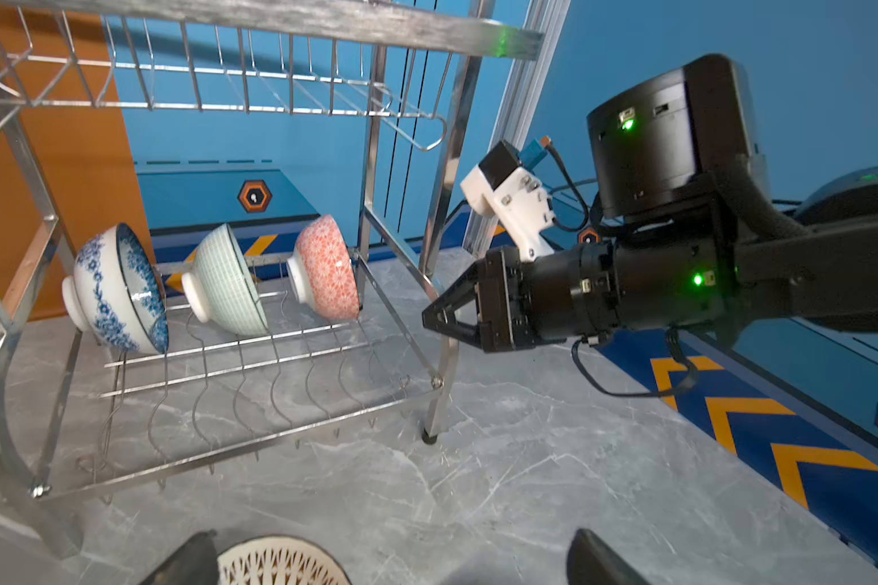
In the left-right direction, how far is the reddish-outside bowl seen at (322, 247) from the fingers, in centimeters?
7.6 to the left
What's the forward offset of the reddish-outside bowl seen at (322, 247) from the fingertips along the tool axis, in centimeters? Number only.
32.8
